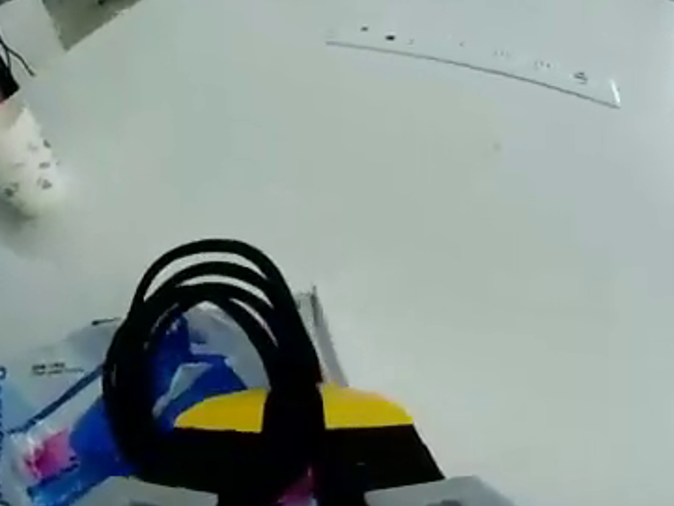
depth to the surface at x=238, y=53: 366 mm
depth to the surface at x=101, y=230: 239 mm
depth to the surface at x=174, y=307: 145 mm
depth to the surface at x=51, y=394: 160 mm
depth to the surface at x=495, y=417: 161 mm
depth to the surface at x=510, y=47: 338 mm
